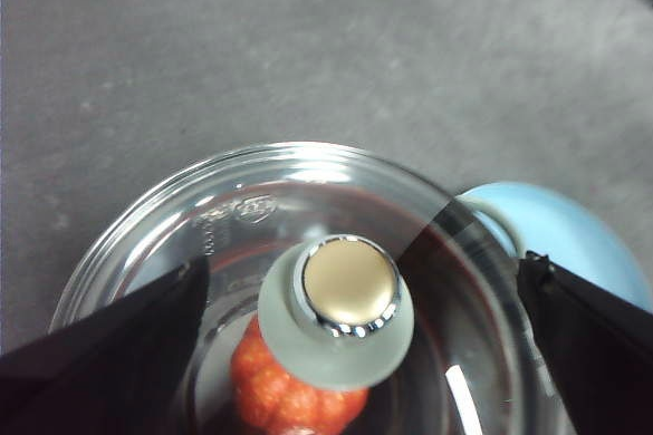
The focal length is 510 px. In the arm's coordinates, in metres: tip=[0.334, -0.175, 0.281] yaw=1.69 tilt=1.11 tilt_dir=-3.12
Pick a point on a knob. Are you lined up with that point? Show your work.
Knob: pixel (337, 311)
Spot straight below the gripper: (304, 424)
Gap right in the picture ≈ 0.004 m
Gap up in the picture ≈ 0.025 m
Picture right, in the arm's axes = (cos(yaw), sin(yaw)) = (cos(1.69), sin(1.69)) = (-0.119, 0.993)
Picture up, in the arm's axes = (-sin(yaw), cos(yaw)) = (-0.993, -0.119)
Move = gap right * picture right + gap up * picture up = 0.004 * (-0.119, 0.993) + 0.025 * (-0.993, -0.119) = (-0.025, 0.001) m
Goal = tip + move = (0.334, -0.175) + (-0.025, 0.001) = (0.309, -0.174) m
Distance to move = sqrt((-0.025)^2 + 0.001^2) = 0.025 m
Lined up (within 0.02 m)? 0.025 >= 0.02, so no
